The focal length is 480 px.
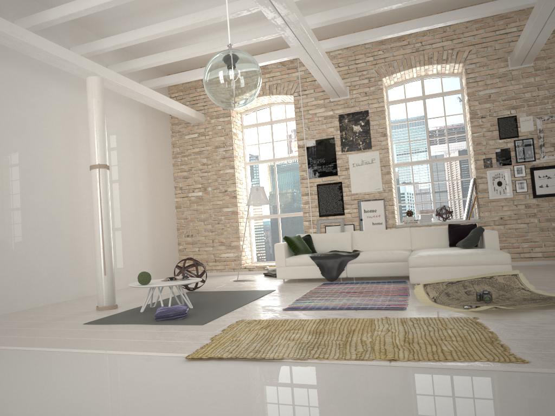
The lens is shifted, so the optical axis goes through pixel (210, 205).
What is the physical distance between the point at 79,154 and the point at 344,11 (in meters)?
4.90

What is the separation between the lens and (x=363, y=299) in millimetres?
5625

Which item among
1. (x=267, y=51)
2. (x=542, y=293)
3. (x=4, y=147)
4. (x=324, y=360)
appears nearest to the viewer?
(x=324, y=360)

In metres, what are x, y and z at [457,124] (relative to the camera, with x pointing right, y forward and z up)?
(4.87, 9.54, 1.60)

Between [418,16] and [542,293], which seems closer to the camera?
[542,293]

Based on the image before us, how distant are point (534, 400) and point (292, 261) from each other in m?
5.67

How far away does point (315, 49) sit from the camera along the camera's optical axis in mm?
7073

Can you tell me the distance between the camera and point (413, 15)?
9151 mm

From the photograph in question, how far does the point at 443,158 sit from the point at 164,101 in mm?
5616

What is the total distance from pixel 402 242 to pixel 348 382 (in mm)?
5761

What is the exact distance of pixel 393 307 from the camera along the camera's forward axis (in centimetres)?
490

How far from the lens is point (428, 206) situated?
9699 mm

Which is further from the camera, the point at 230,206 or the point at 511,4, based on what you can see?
the point at 230,206

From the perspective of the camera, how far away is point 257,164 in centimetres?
1121

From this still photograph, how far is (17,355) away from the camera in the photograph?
402 cm

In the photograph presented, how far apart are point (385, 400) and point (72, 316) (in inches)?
171

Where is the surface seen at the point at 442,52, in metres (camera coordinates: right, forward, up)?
(4.34, 9.06, 2.87)

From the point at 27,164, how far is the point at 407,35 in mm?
7368

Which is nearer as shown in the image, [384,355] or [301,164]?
[384,355]

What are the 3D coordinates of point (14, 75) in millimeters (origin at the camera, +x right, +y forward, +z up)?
(-2895, 7137, 1921)

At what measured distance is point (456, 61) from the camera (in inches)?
352

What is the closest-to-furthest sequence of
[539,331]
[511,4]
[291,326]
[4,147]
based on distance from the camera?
1. [539,331]
2. [291,326]
3. [4,147]
4. [511,4]

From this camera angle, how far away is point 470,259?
595 cm
